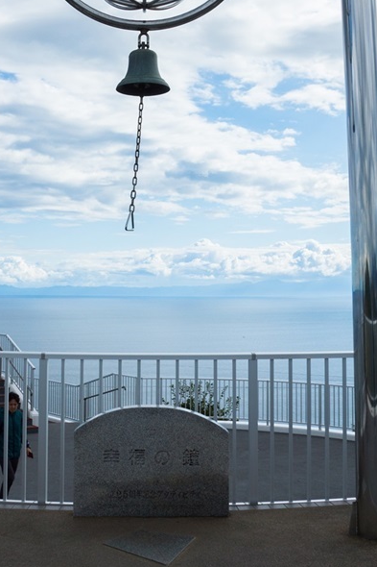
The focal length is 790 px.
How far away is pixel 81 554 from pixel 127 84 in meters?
3.14

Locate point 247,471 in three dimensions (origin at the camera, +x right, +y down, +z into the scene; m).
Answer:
(0.68, 2.18, 9.81)

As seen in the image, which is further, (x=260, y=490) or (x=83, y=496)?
(x=260, y=490)

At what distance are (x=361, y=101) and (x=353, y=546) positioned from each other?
290 centimetres

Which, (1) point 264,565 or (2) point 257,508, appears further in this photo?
(2) point 257,508

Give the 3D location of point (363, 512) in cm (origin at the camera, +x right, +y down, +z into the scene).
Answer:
(113, 147, 552)

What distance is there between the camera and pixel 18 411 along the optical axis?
27.0ft

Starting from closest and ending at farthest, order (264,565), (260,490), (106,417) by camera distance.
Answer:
(264,565) < (106,417) < (260,490)

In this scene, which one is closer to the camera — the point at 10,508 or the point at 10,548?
the point at 10,548

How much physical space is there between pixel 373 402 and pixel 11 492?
4.66m

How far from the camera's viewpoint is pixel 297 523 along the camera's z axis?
5.83 metres

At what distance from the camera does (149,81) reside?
18.2 feet

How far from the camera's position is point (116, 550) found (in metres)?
5.19

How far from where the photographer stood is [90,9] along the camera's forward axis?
212 inches

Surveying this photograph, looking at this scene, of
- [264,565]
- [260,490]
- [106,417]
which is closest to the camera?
[264,565]

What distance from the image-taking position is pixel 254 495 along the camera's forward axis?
20.6 ft

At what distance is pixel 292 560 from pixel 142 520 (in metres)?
1.29

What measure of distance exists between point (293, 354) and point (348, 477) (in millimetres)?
3755

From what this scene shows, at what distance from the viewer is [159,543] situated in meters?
5.33

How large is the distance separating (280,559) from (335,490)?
13.4 feet

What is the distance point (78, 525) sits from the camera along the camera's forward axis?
573 cm

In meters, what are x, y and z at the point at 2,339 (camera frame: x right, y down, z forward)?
(-4.72, 1.39, 20.12)

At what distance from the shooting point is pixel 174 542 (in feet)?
17.6
